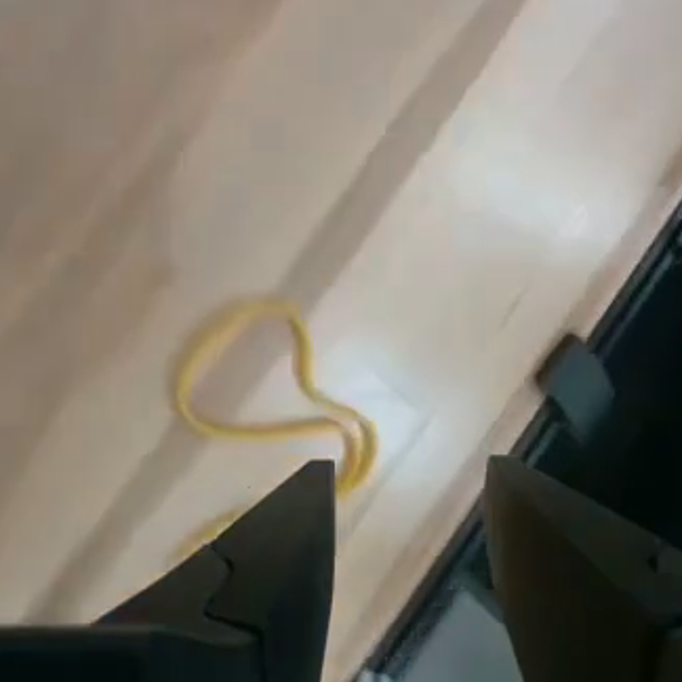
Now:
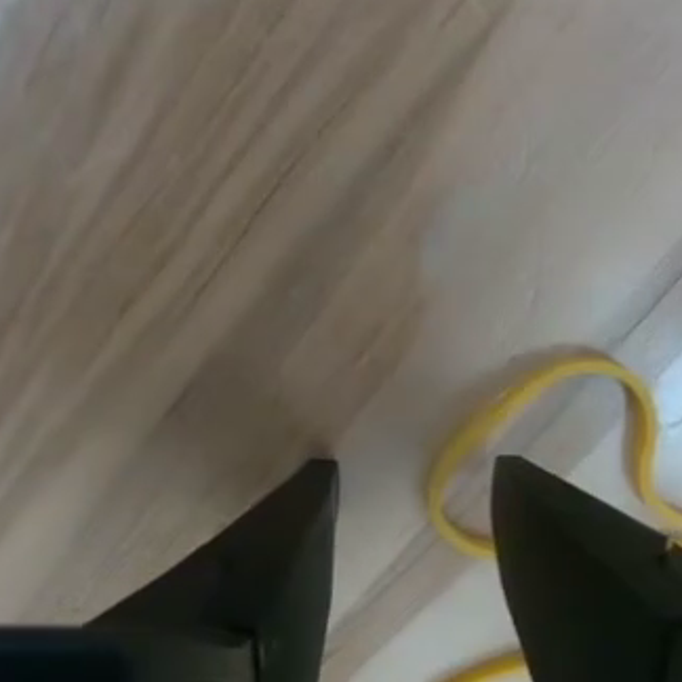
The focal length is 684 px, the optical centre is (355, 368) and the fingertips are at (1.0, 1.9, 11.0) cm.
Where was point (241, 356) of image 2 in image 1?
[50, 303]
